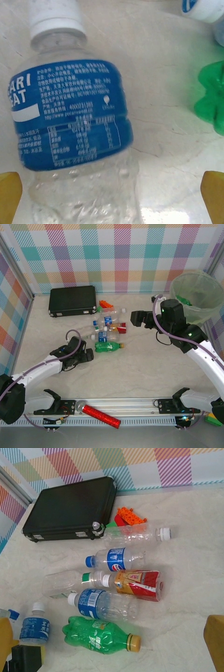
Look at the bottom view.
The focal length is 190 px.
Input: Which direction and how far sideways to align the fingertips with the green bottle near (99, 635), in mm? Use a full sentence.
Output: The sideways correction needed to align the end effector with the green bottle near (99, 635) is 12mm to the left.
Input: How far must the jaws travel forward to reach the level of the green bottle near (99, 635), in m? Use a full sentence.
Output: The approach depth from the fingertips to the green bottle near (99, 635) is about 0.195m.
